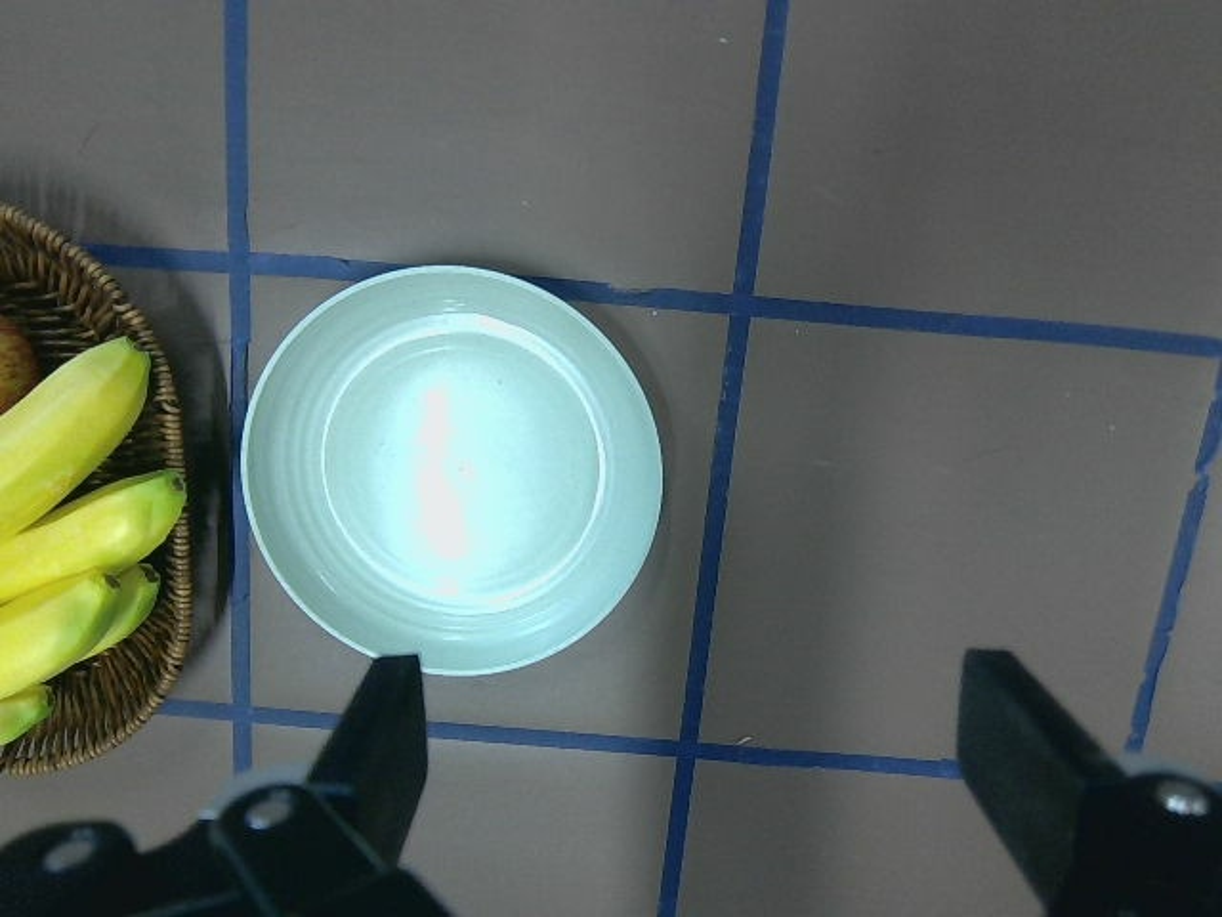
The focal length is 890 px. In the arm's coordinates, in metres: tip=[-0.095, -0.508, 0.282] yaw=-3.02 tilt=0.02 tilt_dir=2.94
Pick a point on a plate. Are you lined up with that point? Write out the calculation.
Plate: pixel (451, 453)
Spot straight below the gripper: (653, 420)
Error right in the image ≈ -0.098 m
Error up in the image ≈ -0.017 m
Image right, in the arm's axes = (cos(yaw), sin(yaw)) = (cos(-3.02), sin(-3.02)) = (-0.993, -0.121)
Image up, in the arm's axes = (-sin(yaw), cos(yaw)) = (0.121, -0.993)
Move = error right × image right + error up × image up = -0.098 × (-0.993, -0.121) + (-0.017) × (0.121, -0.993) = (0.095, 0.029) m
New position = tip + move = (-0.095, -0.508) + (0.095, 0.029) = (0.000, -0.479) m
Distance to move = √(0.095² + 0.029²) = 0.099 m
Lined up (within 0.02 m)? 0.099 ≥ 0.02, so no
